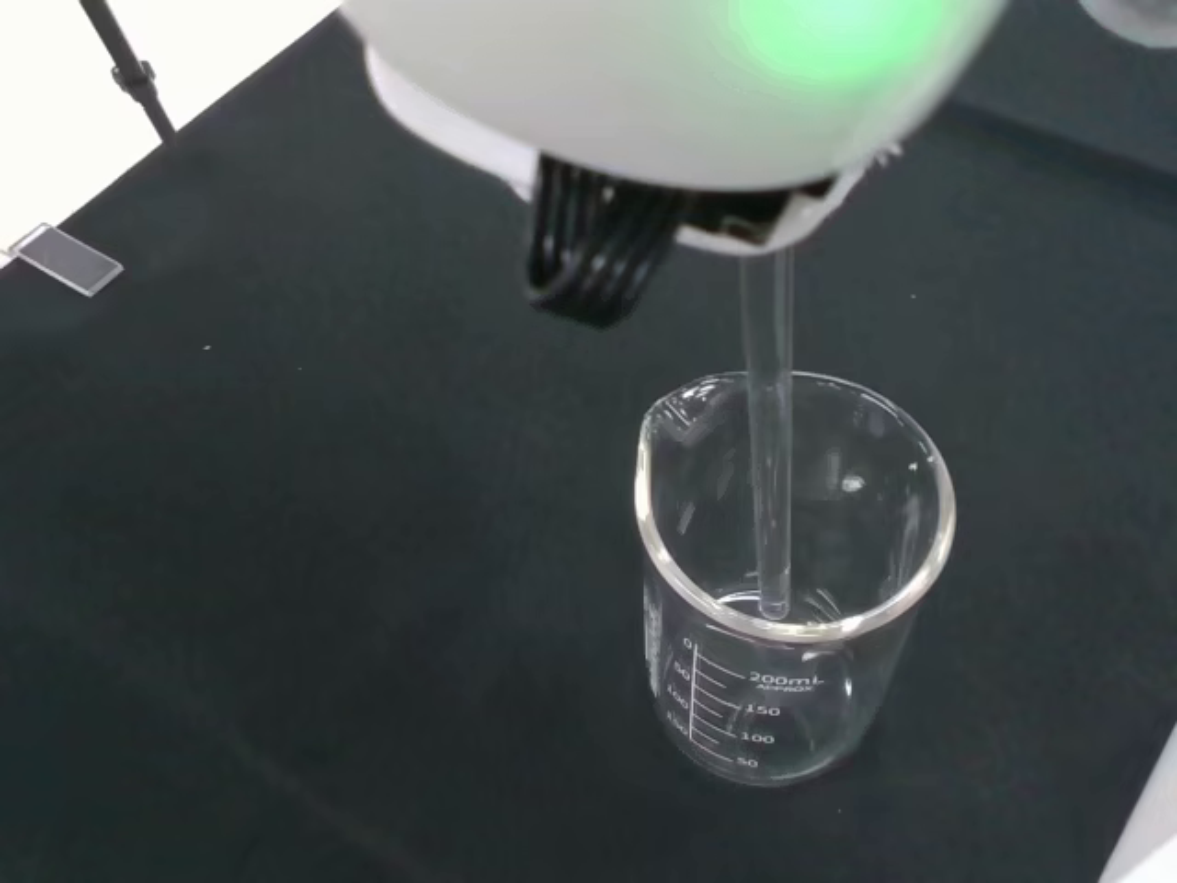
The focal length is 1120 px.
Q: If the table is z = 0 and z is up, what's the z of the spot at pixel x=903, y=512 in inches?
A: Relative to the table, the height of the spot at pixel x=903, y=512 is 3.4 inches.
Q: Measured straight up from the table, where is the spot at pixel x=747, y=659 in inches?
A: Measured up from the table, the spot at pixel x=747, y=659 is at 3.2 inches.
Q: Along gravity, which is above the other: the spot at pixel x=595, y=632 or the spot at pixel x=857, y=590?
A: The one that's higher is the spot at pixel x=857, y=590.
